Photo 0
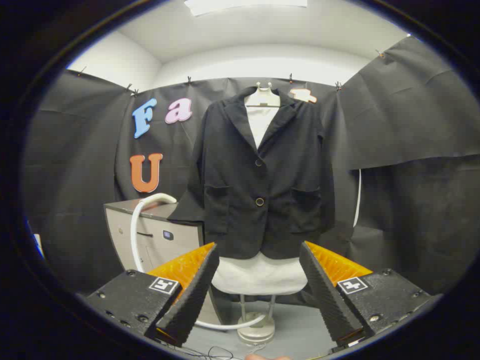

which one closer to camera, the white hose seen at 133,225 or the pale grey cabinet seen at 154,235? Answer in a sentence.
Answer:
That would be the white hose.
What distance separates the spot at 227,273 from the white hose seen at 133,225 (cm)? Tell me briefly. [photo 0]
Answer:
Best guess: 33.8 centimeters.
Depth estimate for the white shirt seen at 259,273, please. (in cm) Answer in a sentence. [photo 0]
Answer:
It's roughly 40.4 centimeters from the lens.
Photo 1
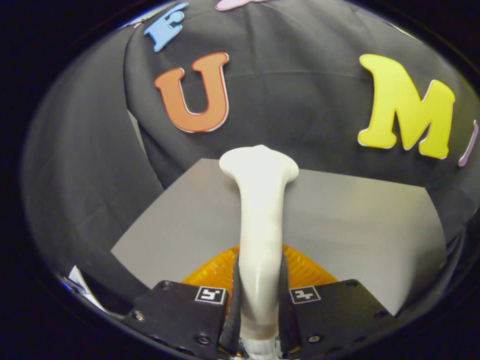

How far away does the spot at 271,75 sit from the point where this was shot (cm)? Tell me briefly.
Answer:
Estimated at 27.7 centimeters.
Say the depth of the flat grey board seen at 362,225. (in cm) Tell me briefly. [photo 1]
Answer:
Approximately 13.2 centimeters.
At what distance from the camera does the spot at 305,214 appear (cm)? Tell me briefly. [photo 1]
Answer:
About 16.6 centimeters from the camera.
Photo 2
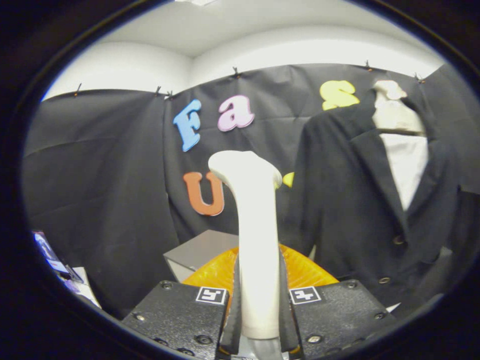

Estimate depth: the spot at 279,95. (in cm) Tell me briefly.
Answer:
Somewhere near 63.6 centimeters.
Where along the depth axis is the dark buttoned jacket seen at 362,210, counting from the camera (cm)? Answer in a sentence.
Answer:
I'd say 20.2 centimeters.
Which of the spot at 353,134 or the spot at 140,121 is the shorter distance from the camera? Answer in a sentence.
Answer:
I'd say the spot at 353,134.
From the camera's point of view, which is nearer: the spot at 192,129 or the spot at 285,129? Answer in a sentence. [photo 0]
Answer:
The nearer one is the spot at 285,129.
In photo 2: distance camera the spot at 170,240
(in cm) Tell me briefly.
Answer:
Roughly 94.4 centimeters from the viewpoint.
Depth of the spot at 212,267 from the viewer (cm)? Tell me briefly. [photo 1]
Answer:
Around 9.7 centimeters.
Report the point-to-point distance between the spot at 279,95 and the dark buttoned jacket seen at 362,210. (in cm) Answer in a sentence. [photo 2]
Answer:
I'd say 67.2 centimeters.
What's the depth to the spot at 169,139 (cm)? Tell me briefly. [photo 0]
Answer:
Maybe 95.2 centimeters.
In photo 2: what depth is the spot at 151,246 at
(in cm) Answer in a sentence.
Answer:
The spot at 151,246 sits about 81.9 centimeters away.
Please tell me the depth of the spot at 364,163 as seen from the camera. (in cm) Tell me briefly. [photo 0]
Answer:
About 66.7 centimeters.
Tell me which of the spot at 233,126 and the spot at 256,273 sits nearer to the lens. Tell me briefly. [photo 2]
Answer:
The spot at 256,273, by the look of it.
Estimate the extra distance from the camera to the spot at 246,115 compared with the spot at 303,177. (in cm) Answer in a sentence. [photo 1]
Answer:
The spot at 246,115 is farther by 14.3 centimeters.
